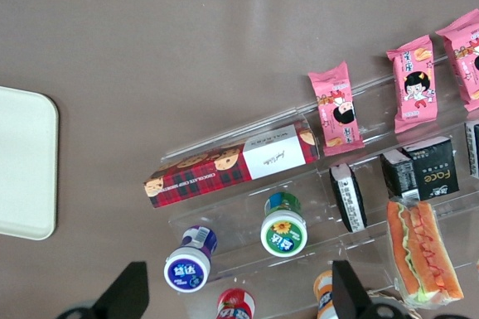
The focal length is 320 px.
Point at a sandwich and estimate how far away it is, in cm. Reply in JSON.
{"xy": [426, 270], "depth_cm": 30.3}
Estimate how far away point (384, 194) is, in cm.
52.0
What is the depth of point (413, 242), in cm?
33.2
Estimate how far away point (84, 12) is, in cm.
49.0
